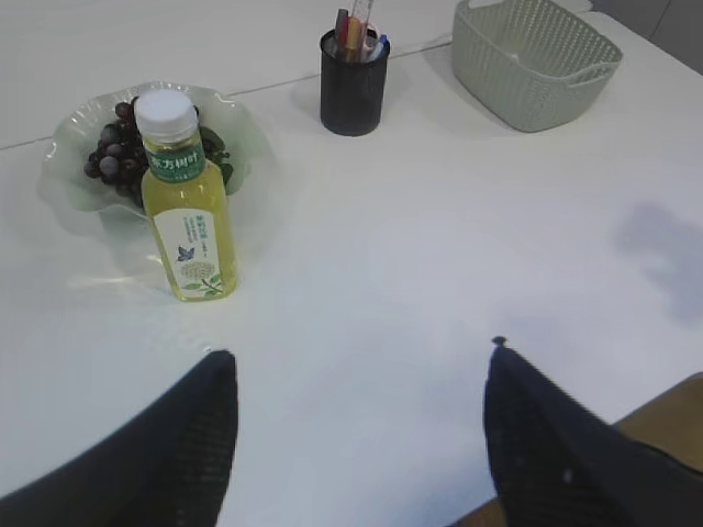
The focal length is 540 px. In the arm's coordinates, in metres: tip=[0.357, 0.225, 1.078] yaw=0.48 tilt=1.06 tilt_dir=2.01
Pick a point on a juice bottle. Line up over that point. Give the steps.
Juice bottle: at (189, 200)
Where the gripper would land: below the picture
Error right in the picture ≈ -0.116 m
Error up in the picture ≈ 0.239 m
Picture right, in the arm's axes = (cos(yaw), sin(yaw)) = (cos(0.48), sin(0.48)) = (0.887, 0.462)
Picture up, in the arm's axes = (-sin(yaw), cos(yaw)) = (-0.462, 0.887)
Move = error right × picture right + error up × picture up = -0.116 × (0.887, 0.462) + 0.239 × (-0.462, 0.887) = (-0.213, 0.158) m
Goal = tip + move = (0.357, 0.225) + (-0.213, 0.158) = (0.144, 0.383) m
Length of the move = √((-0.213)² + 0.158²) = 0.265 m
Lined up before moving (within 0.02 m)? 0.265 ≥ 0.02, so no
